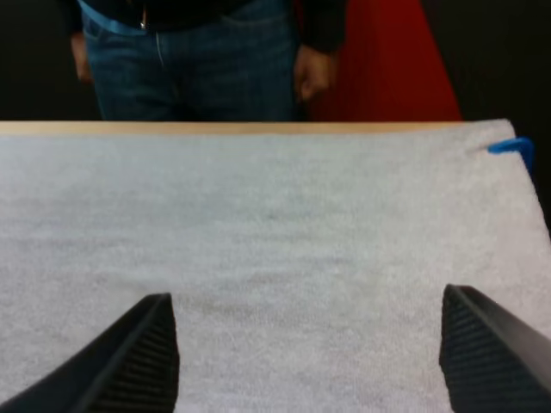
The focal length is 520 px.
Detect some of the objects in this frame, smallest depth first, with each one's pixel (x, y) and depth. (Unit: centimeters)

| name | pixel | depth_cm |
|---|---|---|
| light gray cloth | [301, 273] | 52.7 |
| blue plastic clamp | [523, 145] | 65.7 |

